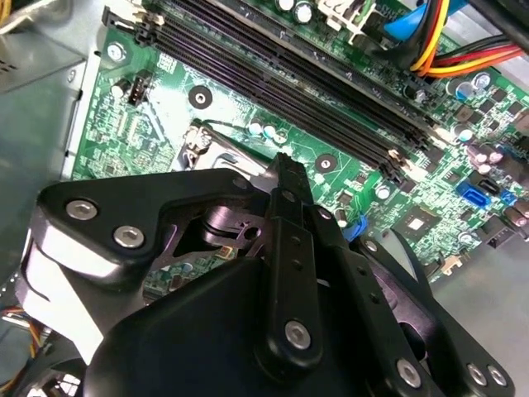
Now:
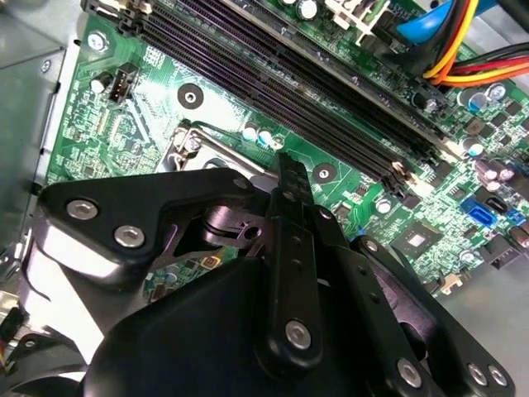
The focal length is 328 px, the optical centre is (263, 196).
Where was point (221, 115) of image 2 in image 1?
[229, 113]
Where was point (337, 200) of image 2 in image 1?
[339, 188]
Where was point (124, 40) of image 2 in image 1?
[140, 50]
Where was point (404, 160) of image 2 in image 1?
[400, 147]
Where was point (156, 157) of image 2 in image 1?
[171, 154]
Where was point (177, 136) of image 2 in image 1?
[189, 134]
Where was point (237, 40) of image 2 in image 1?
[241, 44]
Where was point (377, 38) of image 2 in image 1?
[367, 37]
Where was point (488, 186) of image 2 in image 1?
[479, 169]
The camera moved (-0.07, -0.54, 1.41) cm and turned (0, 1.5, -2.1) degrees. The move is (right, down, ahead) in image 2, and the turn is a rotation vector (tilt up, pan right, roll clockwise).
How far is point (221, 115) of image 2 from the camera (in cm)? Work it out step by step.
Match in image 1: (229, 113)
Lens distortion: small
With the camera's turn undone = (229, 113) rotated by (0, -1.5, 2.1) degrees = (223, 111)
Shift in y = 111 − 115 = -4 px, too small to triangulate
Depth ≈ 15.4 cm
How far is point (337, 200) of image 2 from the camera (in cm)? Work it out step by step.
Match in image 1: (339, 188)
Lens distortion: small
With the camera's turn undone = (339, 188) rotated by (0, -1.5, 2.1) degrees = (330, 191)
Shift in y = 191 − 200 = -9 px, too small to triangulate
Depth ≈ 17.8 cm
